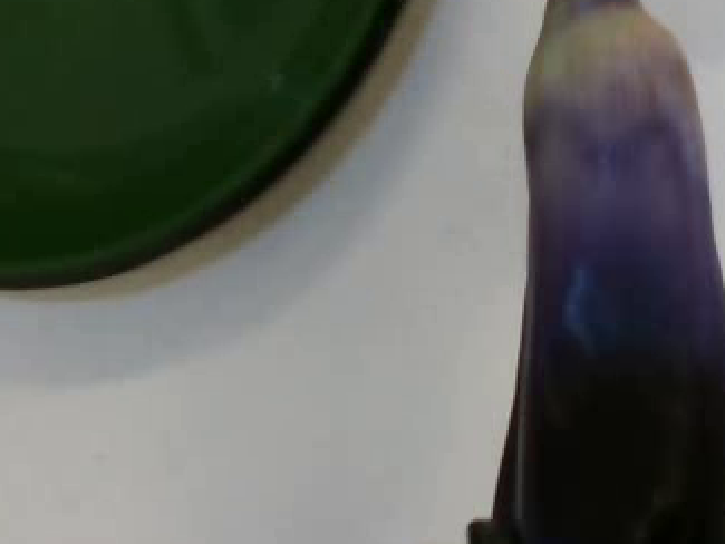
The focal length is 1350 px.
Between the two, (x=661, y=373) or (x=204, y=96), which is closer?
(x=661, y=373)

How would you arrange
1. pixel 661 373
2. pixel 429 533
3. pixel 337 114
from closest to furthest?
pixel 661 373, pixel 337 114, pixel 429 533

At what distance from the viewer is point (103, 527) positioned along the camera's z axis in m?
0.36

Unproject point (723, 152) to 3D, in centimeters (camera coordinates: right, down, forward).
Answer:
(7.9, -2.6, 29.7)

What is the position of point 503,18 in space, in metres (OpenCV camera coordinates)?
(0.032, -0.058, 0.312)

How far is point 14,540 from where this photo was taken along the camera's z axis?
1.197 feet

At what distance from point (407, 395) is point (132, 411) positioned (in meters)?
0.07

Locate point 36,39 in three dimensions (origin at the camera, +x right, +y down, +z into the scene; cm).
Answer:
(-8.2, -5.9, 34.8)

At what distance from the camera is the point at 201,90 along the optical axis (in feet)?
1.08

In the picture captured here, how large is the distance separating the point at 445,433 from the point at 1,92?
144 millimetres

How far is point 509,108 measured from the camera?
31.3cm

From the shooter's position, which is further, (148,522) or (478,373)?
(148,522)

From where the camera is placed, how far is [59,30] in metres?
0.34

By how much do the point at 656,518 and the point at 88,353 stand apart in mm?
224

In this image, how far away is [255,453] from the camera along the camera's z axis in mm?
340

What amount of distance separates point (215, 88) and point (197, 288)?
0.166 ft

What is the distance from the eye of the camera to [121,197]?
0.33 m

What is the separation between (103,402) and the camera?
35.3 cm

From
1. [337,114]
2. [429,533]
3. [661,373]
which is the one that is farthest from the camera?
[429,533]

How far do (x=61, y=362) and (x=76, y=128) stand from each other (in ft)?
0.20

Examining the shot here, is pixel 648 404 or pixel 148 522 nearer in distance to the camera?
pixel 648 404

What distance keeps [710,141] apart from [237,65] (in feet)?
0.37

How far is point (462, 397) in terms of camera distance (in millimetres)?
321
